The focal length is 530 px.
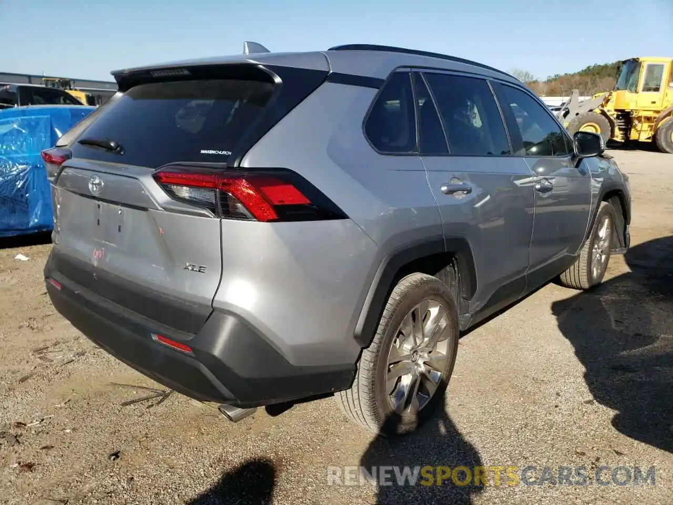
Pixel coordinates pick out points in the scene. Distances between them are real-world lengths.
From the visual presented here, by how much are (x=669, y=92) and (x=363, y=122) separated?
19.4m

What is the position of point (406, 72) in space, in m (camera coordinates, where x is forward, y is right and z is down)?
(2.70, 0.36, -0.92)

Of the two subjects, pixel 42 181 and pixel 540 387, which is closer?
pixel 540 387

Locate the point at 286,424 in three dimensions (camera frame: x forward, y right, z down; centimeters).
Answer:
(281, -26, 91)

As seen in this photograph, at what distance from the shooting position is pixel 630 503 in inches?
89.2

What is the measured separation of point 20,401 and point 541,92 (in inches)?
1782

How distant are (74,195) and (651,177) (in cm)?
1360

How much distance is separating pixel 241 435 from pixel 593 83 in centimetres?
4726

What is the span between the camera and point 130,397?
3043 mm

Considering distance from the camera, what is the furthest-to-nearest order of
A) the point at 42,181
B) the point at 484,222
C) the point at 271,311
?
the point at 42,181, the point at 484,222, the point at 271,311

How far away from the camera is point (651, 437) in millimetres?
2709

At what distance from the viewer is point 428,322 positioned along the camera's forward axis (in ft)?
9.02

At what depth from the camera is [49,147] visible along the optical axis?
601cm

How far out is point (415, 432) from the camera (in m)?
2.77

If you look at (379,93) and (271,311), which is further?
(379,93)

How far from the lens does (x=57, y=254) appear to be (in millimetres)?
2695

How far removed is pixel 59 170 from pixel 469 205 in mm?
2074

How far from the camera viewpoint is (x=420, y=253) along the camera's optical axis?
8.18ft

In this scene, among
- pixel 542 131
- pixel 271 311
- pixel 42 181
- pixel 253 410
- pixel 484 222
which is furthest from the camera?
pixel 42 181

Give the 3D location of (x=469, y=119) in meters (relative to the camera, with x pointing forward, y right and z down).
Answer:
(3.09, 0.78, -0.78)

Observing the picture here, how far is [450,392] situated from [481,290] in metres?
0.65

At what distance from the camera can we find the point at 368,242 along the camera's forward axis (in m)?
2.20

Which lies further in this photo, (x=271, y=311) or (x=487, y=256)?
(x=487, y=256)
